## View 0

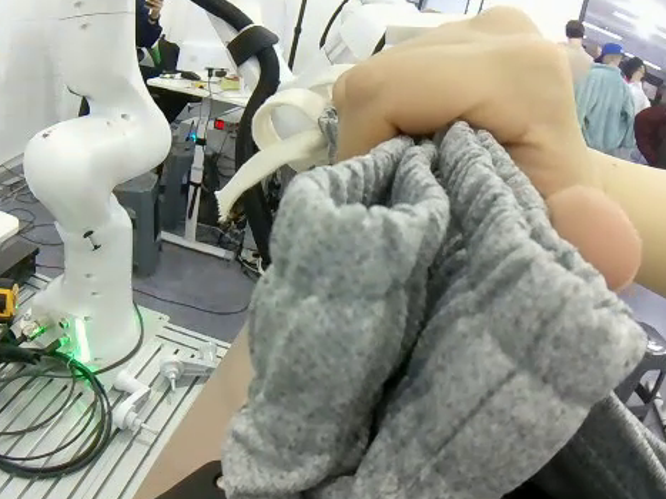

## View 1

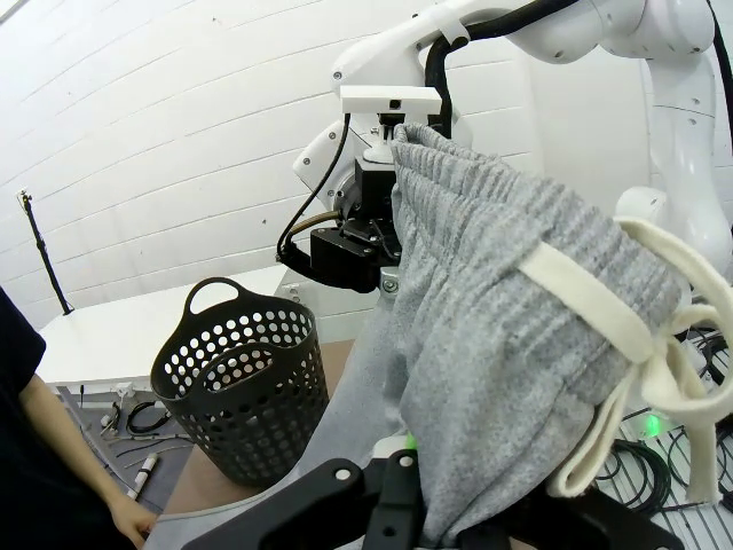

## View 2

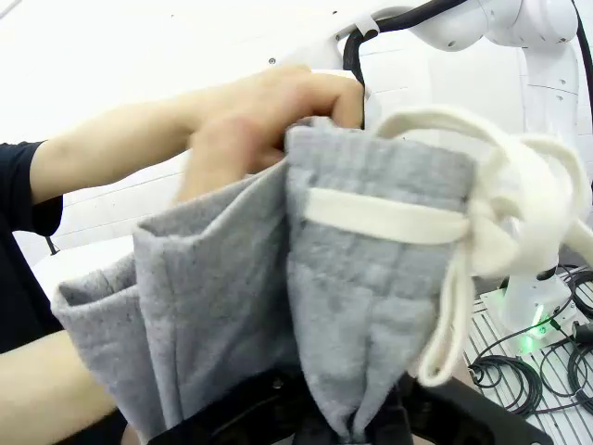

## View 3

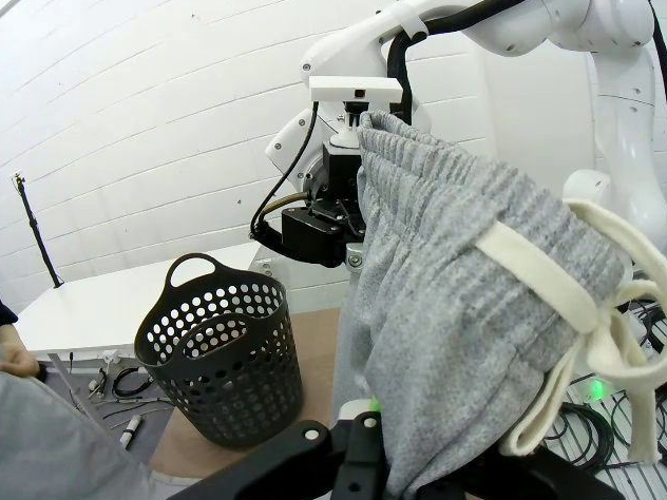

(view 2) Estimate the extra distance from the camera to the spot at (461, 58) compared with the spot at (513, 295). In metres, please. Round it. 0.8 meters.
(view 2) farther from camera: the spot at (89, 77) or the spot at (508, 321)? The spot at (89, 77).
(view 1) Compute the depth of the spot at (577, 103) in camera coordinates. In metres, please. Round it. 1.4 meters.
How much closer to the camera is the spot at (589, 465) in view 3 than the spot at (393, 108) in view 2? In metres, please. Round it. 1.1 meters.
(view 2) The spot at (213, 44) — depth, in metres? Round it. 1.4 meters.
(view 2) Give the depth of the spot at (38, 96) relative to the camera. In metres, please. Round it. 1.5 meters.
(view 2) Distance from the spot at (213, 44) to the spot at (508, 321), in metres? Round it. 1.6 meters.
